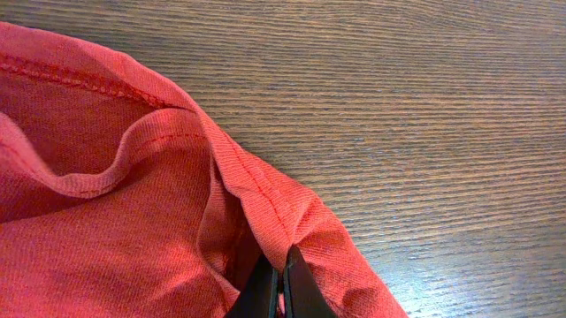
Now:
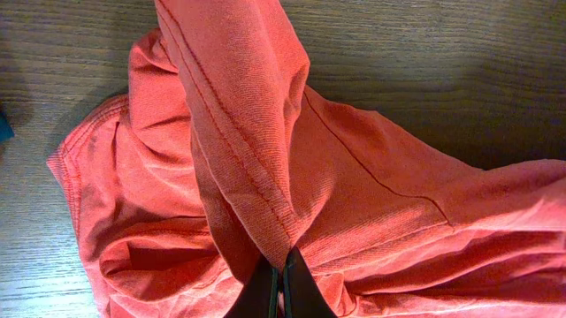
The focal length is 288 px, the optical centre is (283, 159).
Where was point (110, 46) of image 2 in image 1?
out of view
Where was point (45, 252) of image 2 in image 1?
out of view
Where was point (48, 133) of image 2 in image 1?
out of view
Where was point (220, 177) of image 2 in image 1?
moved
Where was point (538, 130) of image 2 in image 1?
out of view
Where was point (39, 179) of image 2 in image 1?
out of view
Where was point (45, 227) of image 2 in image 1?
out of view
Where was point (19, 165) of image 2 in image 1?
out of view
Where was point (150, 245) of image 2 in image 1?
out of view
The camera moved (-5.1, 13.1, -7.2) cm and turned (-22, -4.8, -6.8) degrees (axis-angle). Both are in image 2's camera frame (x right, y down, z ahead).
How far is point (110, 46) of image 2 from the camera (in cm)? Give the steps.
In image 1: out of view, so can't triangulate
Estimated depth ≈ 17.9 cm
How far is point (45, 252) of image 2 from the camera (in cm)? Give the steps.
In image 1: out of view, so can't triangulate
Estimated depth ≈ 22.2 cm
